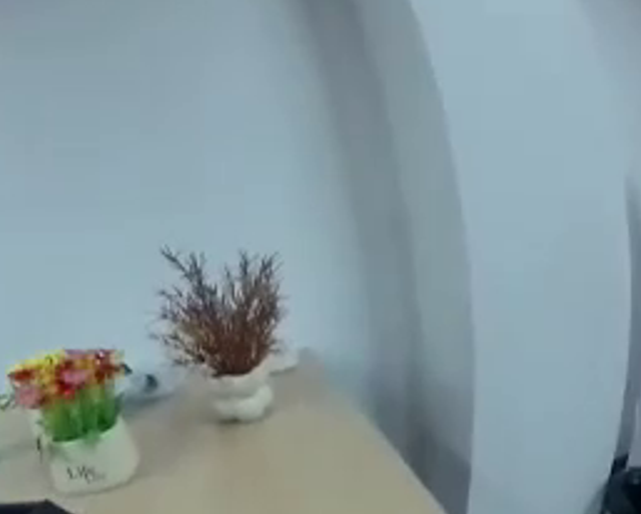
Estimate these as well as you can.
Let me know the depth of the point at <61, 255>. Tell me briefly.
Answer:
835 mm.
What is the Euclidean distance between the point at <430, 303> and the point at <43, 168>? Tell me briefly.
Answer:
About 1038 mm, straight-line.
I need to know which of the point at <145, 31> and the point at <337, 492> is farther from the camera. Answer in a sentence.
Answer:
That would be the point at <145, 31>.
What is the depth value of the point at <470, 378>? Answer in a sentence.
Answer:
That's 817 mm.
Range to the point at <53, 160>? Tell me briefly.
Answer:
Maybe 835 mm.
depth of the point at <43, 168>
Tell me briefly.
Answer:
Around 828 mm.
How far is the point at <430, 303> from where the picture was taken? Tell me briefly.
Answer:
959 mm or so.
